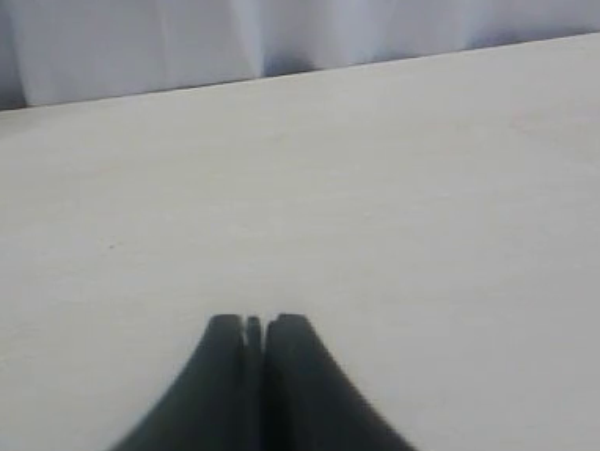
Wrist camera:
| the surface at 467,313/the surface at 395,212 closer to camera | The surface at 467,313 |
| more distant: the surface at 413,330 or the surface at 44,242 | The surface at 44,242 |
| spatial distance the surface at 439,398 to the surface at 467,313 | 6 cm |
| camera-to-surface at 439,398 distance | 36 cm |
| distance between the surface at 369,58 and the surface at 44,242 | 34 cm |
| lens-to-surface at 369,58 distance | 69 cm |
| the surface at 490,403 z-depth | 36 cm |
